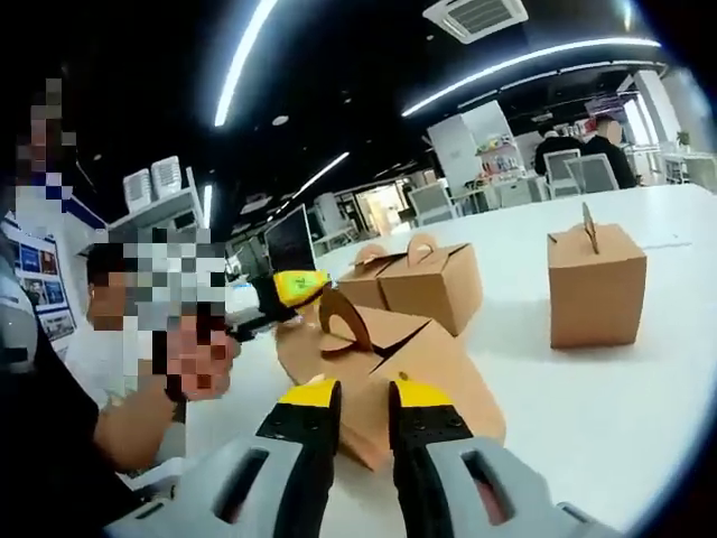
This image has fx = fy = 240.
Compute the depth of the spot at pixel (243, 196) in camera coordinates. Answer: Close to 436.7 cm.
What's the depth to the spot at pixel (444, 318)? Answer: I'd estimate 25.8 cm.
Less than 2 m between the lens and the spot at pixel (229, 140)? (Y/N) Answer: N
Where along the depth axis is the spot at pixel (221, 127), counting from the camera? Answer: 217.1 cm.
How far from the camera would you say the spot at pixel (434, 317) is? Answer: Depth: 27.0 cm.
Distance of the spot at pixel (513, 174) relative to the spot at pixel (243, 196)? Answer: Best guess: 499.2 cm.
